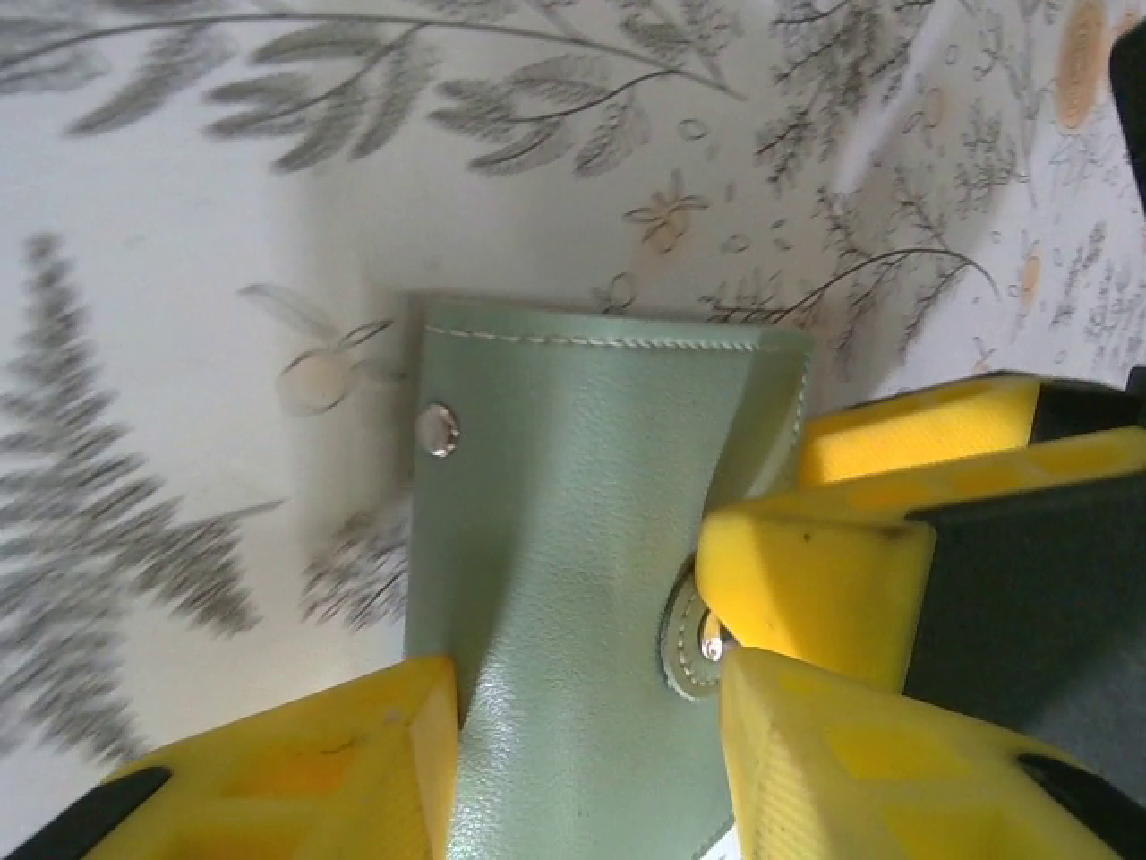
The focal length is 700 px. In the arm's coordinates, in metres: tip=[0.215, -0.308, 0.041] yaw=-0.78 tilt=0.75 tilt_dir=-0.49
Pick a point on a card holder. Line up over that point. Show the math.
Card holder: pixel (591, 466)
Where the gripper would land: (557, 663)
Offset right in the image ≈ 0.007 m
Offset up in the image ≈ 0.028 m
Image right, in the arm's axes = (cos(yaw), sin(yaw)) = (cos(-0.78), sin(-0.78)) = (0.711, -0.703)
Image up, in the arm's axes = (-sin(yaw), cos(yaw)) = (0.703, 0.711)
Move = offset right × image right + offset up × image up = 0.007 × (0.711, -0.703) + 0.028 × (0.703, 0.711) = (0.025, 0.015) m
New position = tip + move = (0.215, -0.308) + (0.025, 0.015) = (0.240, -0.293) m
Distance to move = √(0.025² + 0.015²) = 0.029 m
Lined up before the move (within 0.02 m)? 0.029 ≥ 0.02, so no
